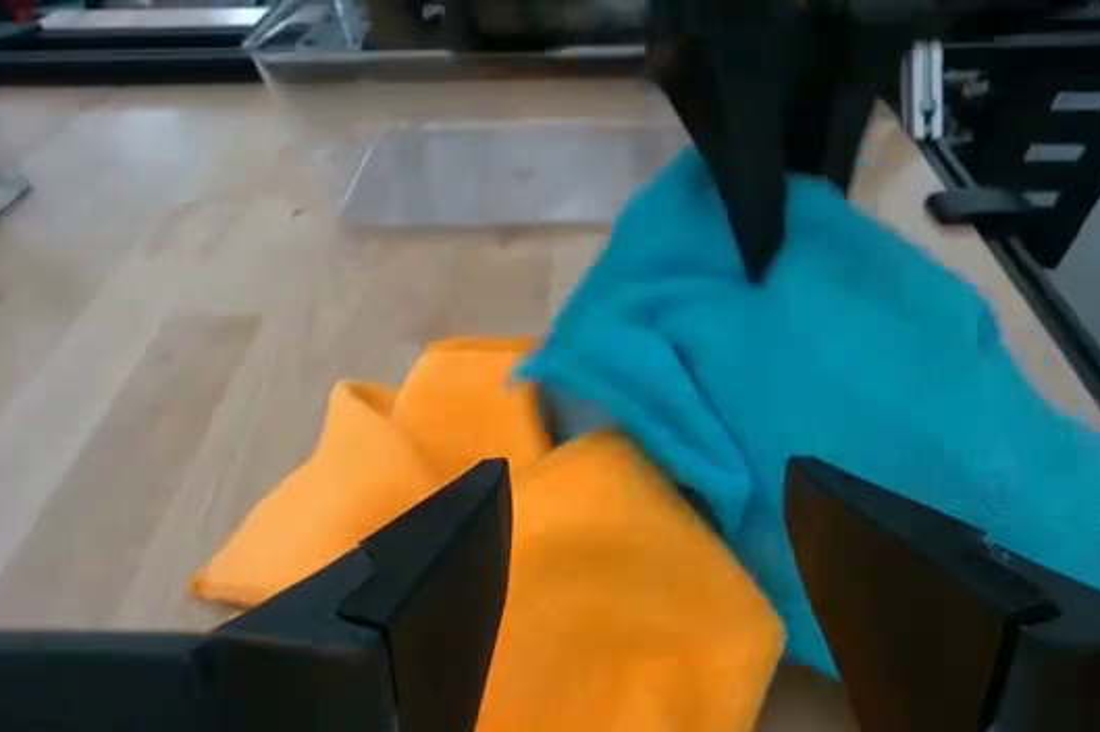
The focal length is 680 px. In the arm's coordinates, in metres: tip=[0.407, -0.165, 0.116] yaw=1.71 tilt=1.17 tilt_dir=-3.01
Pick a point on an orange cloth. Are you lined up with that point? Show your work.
Orange cloth: at (641, 626)
Going straight down, the gripper lands at: (618, 713)
Gap right in the image ≈ 0.007 m
Gap up in the image ≈ 0.019 m
Image right, in the arm's axes = (cos(yaw), sin(yaw)) = (cos(1.71), sin(1.71)) = (-0.139, 0.990)
Image up, in the arm's axes = (-sin(yaw), cos(yaw)) = (-0.990, -0.139)
Move = gap right × image right + gap up × image up = 0.007 × (-0.139, 0.990) + 0.019 × (-0.990, -0.139) = (-0.020, 0.004) m
Target = tip + move = (0.407, -0.165) + (-0.020, 0.004) = (0.387, -0.161) m
Distance to move = √((-0.020)² + 0.004²) = 0.02040 m
Lined up (within 0.02 m)? 0.02040 ≥ 0.02, so no
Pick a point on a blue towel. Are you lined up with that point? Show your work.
Blue towel: at (839, 364)
Going straight down, the gripper lands at: (618, 713)
Gap right in the image ≈ 0.056 m
Gap up in the image ≈ 0.064 m
Image right, in the arm's axes = (cos(yaw), sin(yaw)) = (cos(1.71), sin(1.71)) = (-0.139, 0.990)
Image up, in the arm's axes = (-sin(yaw), cos(yaw)) = (-0.990, -0.139)
Move = gap right × image right + gap up × image up = 0.056 × (-0.139, 0.990) + 0.064 × (-0.990, -0.139) = (-0.071, 0.047) m
Target = tip + move = (0.407, -0.165) + (-0.071, 0.047) = (0.336, -0.118) m
Distance to move = √((-0.071)² + 0.047²) = 0.085 m
Lined up (within 0.02 m)? 0.085 ≥ 0.02, so no
